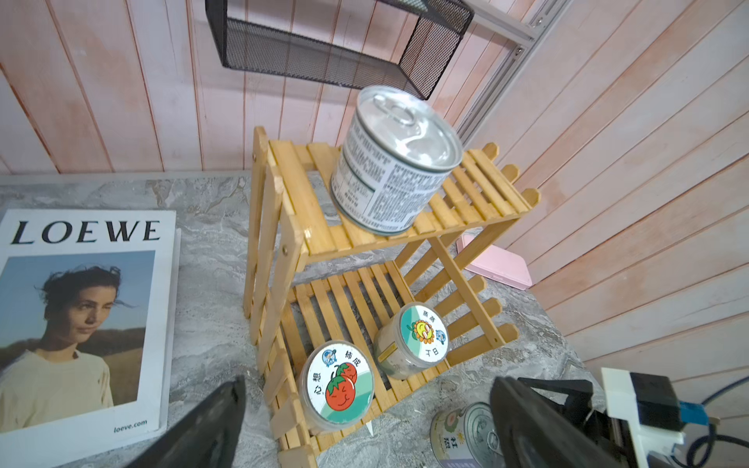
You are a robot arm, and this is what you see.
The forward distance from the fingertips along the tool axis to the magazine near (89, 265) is 21 centimeters.
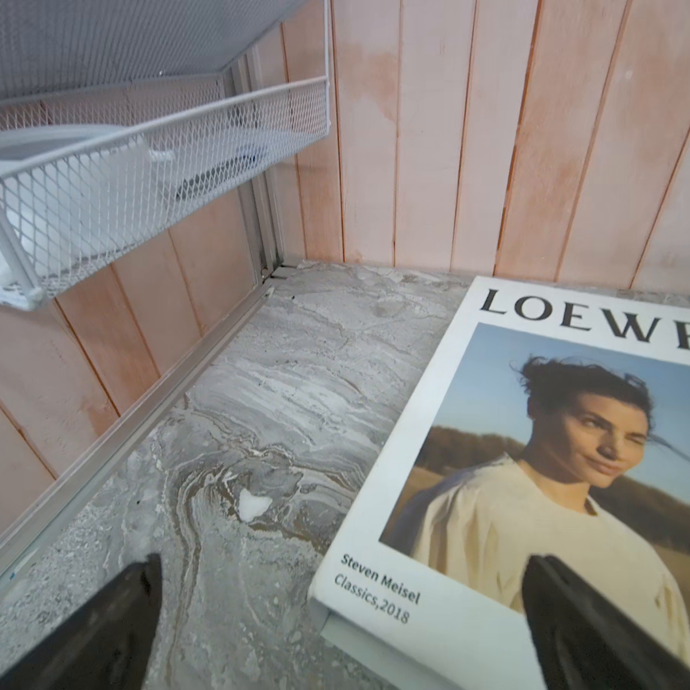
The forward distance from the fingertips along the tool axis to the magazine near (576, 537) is 5 centimeters.
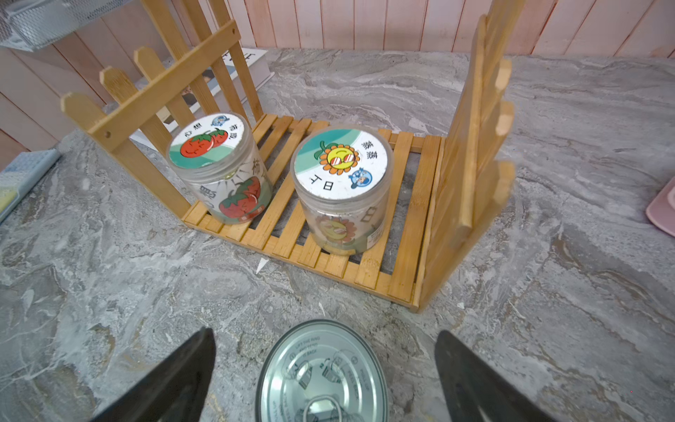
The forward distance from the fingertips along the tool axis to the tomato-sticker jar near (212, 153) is 15 centimeters.
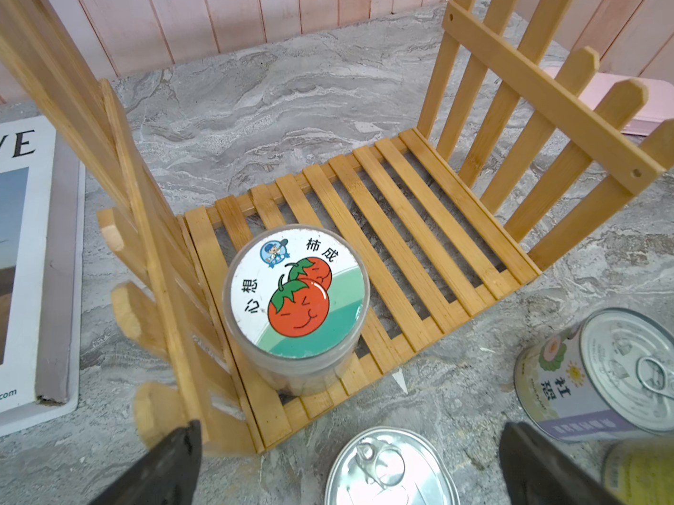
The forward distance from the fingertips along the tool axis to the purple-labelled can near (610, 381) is 8 centimeters.
